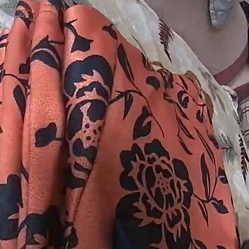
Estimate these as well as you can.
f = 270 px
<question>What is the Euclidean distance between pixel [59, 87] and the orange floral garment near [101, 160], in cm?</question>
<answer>I'd say 3.9 centimetres.</answer>
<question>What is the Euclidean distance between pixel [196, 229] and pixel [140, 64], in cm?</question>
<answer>I'd say 11.9 centimetres.</answer>
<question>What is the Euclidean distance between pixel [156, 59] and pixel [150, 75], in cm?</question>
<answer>I'd say 20.3 centimetres.</answer>
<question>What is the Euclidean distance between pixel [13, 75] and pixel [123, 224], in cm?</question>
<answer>I'd say 8.8 centimetres.</answer>
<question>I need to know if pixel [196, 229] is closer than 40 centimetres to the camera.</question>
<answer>Yes</answer>
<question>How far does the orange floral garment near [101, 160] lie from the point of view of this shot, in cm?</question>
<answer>I'd say 11.7 centimetres.</answer>
